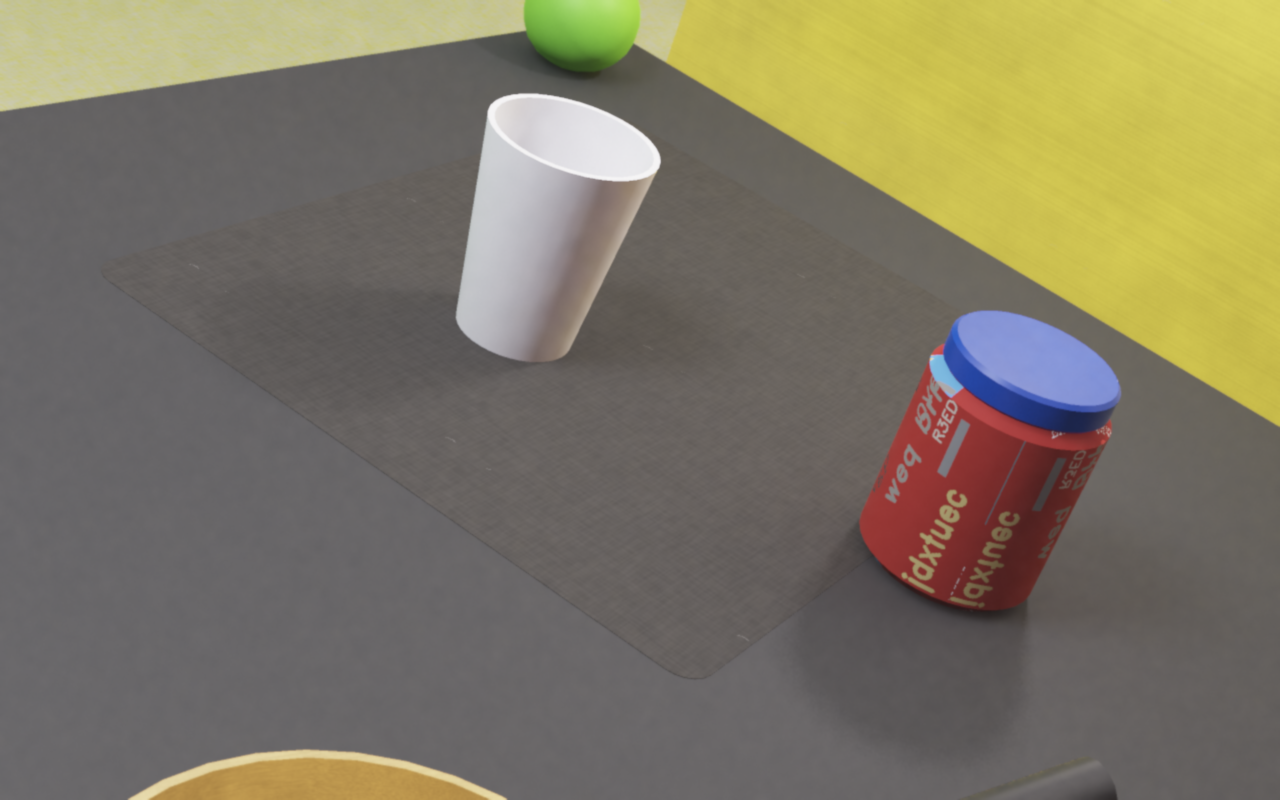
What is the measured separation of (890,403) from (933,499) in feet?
0.600

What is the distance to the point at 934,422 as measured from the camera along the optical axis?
0.889 m

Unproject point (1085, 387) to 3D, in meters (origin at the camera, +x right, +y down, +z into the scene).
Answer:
(0.197, -0.006, 0.884)

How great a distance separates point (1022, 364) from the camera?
2.899 feet

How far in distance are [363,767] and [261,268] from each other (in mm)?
460

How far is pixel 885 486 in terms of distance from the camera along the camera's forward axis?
0.922 meters

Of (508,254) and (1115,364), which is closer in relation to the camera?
(508,254)

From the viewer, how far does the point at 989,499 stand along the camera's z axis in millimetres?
883

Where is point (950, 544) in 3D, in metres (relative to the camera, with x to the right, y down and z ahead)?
(0.140, 0.065, 0.898)

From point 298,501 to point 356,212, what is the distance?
0.904 feet

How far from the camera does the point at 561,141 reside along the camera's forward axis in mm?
1003

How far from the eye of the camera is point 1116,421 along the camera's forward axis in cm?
114.0

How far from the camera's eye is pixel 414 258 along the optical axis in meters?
1.047

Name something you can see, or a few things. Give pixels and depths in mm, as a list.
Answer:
- cup (547,221): 941 mm

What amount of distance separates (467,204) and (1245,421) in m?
0.481

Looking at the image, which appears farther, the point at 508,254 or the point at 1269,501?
the point at 1269,501

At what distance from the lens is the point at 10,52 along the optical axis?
98.90 inches

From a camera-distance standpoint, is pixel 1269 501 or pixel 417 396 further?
pixel 1269 501
